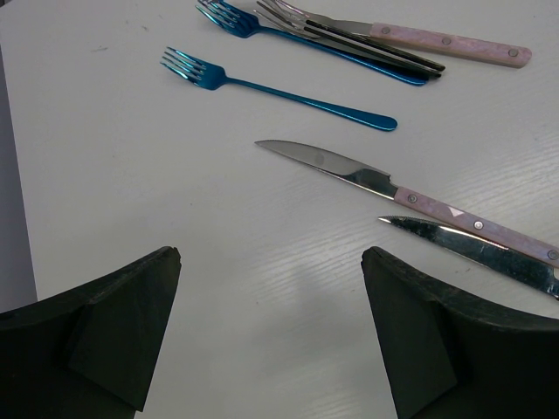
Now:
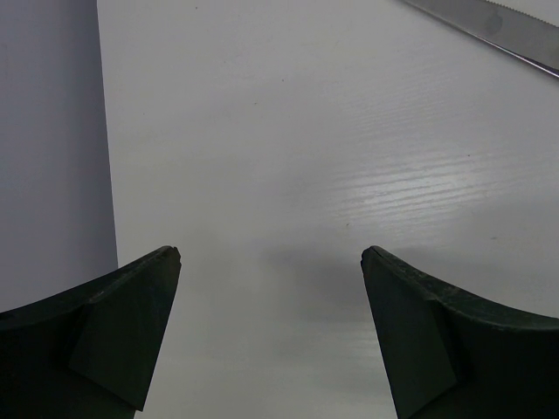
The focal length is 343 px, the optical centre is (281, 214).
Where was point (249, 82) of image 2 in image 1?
[164, 208]
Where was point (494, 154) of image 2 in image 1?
[339, 236]
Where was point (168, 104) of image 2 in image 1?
[94, 232]
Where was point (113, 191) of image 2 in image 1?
hidden
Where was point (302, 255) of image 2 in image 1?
[227, 334]
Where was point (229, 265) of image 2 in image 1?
[167, 359]
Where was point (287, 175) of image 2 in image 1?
[205, 273]
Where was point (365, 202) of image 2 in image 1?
[266, 283]
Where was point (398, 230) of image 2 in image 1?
[293, 299]
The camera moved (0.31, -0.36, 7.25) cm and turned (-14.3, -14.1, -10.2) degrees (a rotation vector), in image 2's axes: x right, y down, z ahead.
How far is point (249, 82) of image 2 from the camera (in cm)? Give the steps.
Match in image 1: (164, 208)
Lens distortion: small
Corrected for the turn = (164, 208) rotated by (14.3, 14.1, 10.2) degrees = (260, 109)
Parallax in y = 109 − 82 = 27 px
Pixels from centre = 109 − 214 = -105 px
Depth = (focal length × move down − pixels from centre × move ahead) / parallax = (343 × (-0.36) − (-105) × 7.25) / 27 = (-123.48 − (-761.25)) / 27 = 637.77 / 27 = 23.6 cm
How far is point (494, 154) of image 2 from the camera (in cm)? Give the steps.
Match in image 1: (339, 236)
Lens distortion: small
Corrected for the turn = (339, 236) rotated by (14.3, 14.1, 10.2) degrees = (435, 167)
Parallax in x = 435 − 494 = -59 px
Pixels from centre = 435 − 281 = 154 px
Depth = (focal length × move right − pixels from centre × move ahead) / parallax = (343 × 0.31 − 154 × 7.25) / (-59) = (106.33 − 1116.5) / (-59) = -1010.17 / (-59) = 17.1 cm
